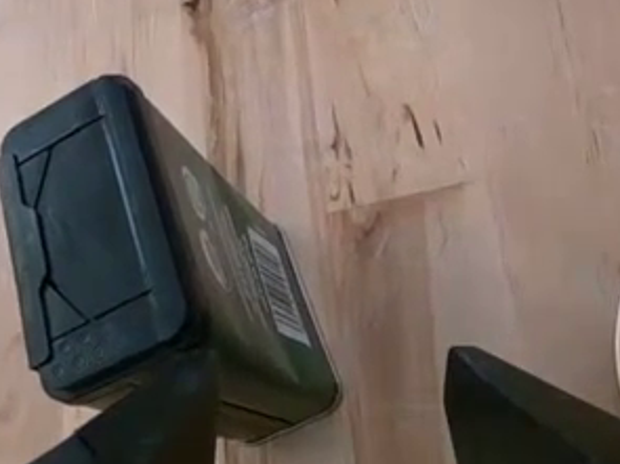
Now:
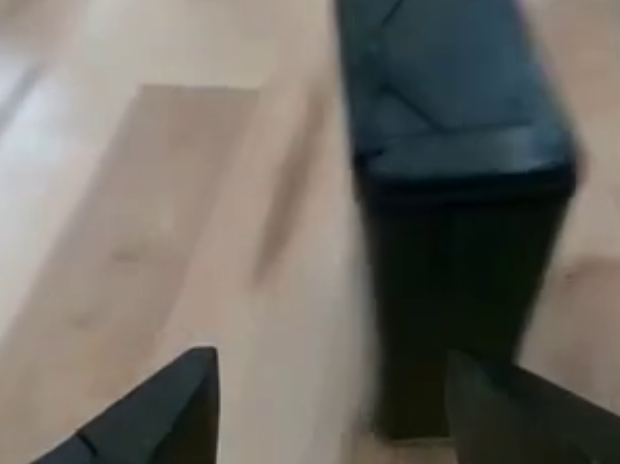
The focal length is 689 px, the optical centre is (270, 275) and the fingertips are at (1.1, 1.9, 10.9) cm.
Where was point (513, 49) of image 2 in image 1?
[134, 202]
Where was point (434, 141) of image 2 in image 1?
[89, 331]
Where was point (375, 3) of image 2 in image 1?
[27, 176]
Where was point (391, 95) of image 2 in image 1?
[52, 289]
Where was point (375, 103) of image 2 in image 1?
[42, 302]
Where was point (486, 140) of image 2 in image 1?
[128, 316]
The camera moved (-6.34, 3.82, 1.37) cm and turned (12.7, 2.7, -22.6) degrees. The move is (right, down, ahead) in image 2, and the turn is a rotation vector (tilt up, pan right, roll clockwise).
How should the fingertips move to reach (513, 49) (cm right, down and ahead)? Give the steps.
In image 1: (134, 202)
Lens distortion: small
Without the rotation = (134, 202) rotated by (-12.7, -2.7, 22.6) degrees = (111, 298)
Disparity in x = 111 - 513 = -402 px
Pixels from centre = 111 - 270 = -159 px
Depth = (focal length × move right - pixels from centre × move ahead) / disparity = (689 × (-6.34) - (-159) × 1.37) / (-402) = (-4368.26 - (-217.83)) / (-402) = -4150.43 / (-402) = 10.3 cm
Right of the camera = (x - centre x) × depth / focal length = (513 - 270) × 10.3 / 689 = 3.6 cm
Down from the camera = (y - centre y) × depth / focal length = (49 - 275) × 10.3 / 689 = -3.4 cm
From the fingertips = (right, down, depth) - fingertips = (3.6, -3.4, 10.3) - (1.1, 1.9, 10.9) = (2.5, -5.3, -0.6) cm
If I closed now, would that point be between the fingertips? no
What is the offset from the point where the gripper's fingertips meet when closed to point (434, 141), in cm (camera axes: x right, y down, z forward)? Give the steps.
In image 1: (89, 331)
Lens distortion: small
Without the rotation = (89, 331) rotated by (-12.7, -2.7, 22.6) degrees = (10, 402)
Disparity in x = 10 - 434 = -424 px
Pixels from centre = 10 - 270 = -260 px
Depth = (focal length × move right - pixels from centre × move ahead) / disparity = (689 × (-6.34) - (-260) × 1.37) / (-424) = (-4368.26 - (-356.2)) / (-424) = -4012.06 / (-424) = 9.5 cm
Right of the camera = (x - centre x) × depth / focal length = (434 - 270) × 9.5 / 689 = 2.3 cm
Down from the camera = (y - centre y) × depth / focal length = (141 - 275) × 9.5 / 689 = -1.8 cm
From the fingertips = (right, down, depth) - fingertips = (2.3, -1.8, 9.5) - (1.1, 1.9, 10.9) = (1.2, -3.7, -1.4) cm
If I closed now, would that point be between the fingertips? no
